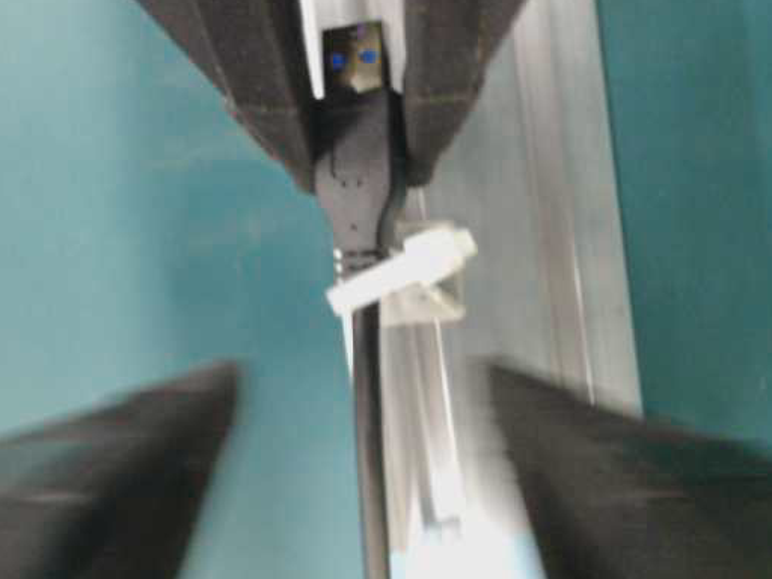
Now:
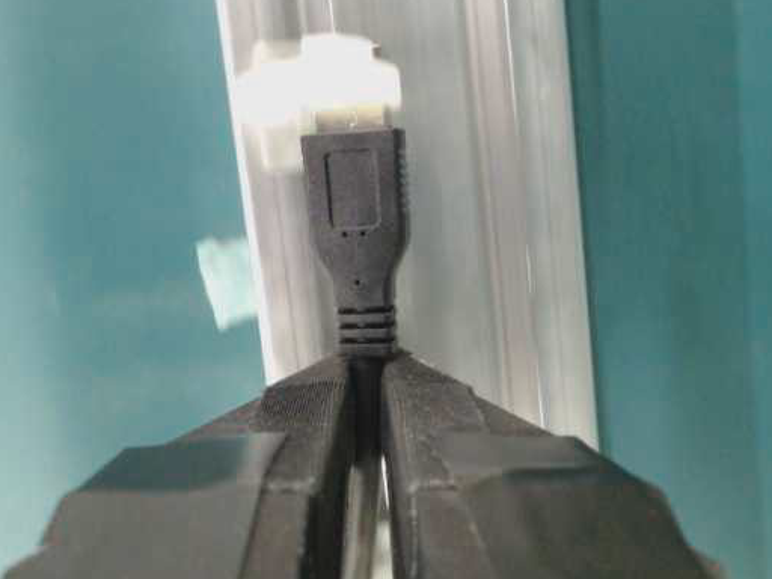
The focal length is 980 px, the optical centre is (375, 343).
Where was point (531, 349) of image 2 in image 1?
[559, 78]
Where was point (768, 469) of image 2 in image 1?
out of view
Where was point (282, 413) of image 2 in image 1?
on the gripper
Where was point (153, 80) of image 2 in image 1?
out of view
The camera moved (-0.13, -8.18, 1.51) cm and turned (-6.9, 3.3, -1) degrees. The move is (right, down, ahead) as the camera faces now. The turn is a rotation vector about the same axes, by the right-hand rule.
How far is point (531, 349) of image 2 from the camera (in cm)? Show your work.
In image 1: (559, 78)
Lens distortion: small
Corrected for the turn = (559, 78) rotated by (6.9, -3.3, 1) degrees = (513, -47)
Parallax in y = -47 - 349 = -396 px
Pixels from centre = -47 - 343 = -390 px
Depth = (focal length · move down - pixels from centre · move ahead) / parallax = (980 · (-8.18) - (-390) · 1.51) / (-396) = (-8016.4 - (-588.9)) / (-396) = -7427.5 / (-396) = 18.8 cm
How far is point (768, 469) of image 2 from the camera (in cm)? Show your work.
In image 1: out of view, so can't triangulate
Depth ≈ 21.6 cm
